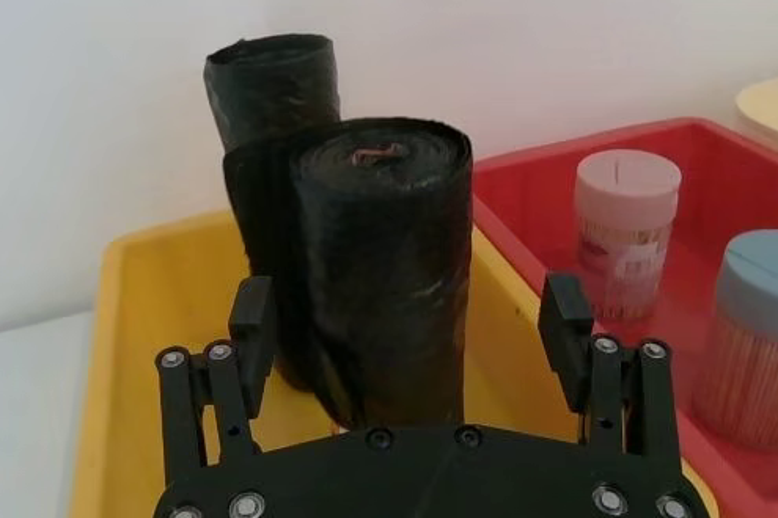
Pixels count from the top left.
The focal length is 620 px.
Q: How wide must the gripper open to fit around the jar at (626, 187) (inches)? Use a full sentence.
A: To grasp the jar at (626, 187), the gripper must open about 2 in.
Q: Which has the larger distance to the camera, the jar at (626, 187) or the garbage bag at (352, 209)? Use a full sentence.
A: Looking at the jar at (626, 187) and the garbage bag at (352, 209), the one further back is the jar.
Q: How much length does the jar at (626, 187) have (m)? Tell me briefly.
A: Physically, the jar at (626, 187) is about 0.09 m in length.
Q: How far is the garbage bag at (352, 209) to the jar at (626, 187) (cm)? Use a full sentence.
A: The straight-line distance between the garbage bag at (352, 209) and the jar at (626, 187) is 21 cm.
